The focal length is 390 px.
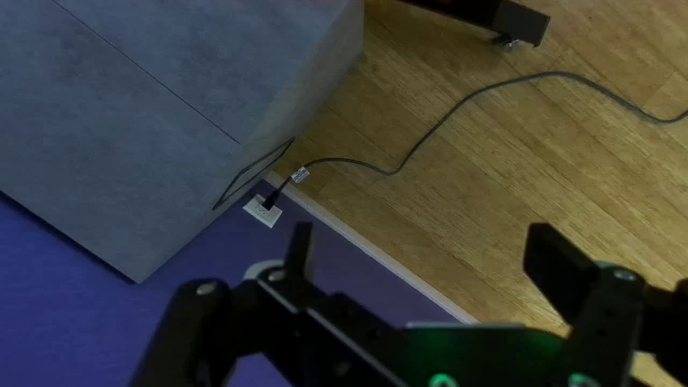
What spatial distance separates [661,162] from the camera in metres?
1.208

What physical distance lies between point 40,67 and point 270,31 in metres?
0.277

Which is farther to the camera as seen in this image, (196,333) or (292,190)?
(292,190)

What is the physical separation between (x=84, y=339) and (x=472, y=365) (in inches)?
19.73

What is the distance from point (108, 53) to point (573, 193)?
1283 millimetres

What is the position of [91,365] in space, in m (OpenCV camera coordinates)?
(-0.276, 0.185, 0.428)

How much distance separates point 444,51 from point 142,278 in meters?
0.989

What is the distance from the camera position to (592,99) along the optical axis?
116.8cm

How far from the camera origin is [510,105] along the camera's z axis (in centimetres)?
118.4

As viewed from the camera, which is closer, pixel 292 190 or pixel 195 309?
pixel 195 309

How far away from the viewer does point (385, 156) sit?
1235 mm

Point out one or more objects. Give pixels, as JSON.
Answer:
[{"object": "plugged-in black cord", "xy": [392, 173]}]

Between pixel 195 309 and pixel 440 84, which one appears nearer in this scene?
pixel 195 309

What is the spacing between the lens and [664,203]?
4.081 ft

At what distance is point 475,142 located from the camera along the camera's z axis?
3.993ft

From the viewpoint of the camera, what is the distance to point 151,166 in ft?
1.628

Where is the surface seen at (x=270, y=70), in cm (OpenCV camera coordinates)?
(-8.7, -14.6, 45.9)

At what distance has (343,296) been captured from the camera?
9.8 cm
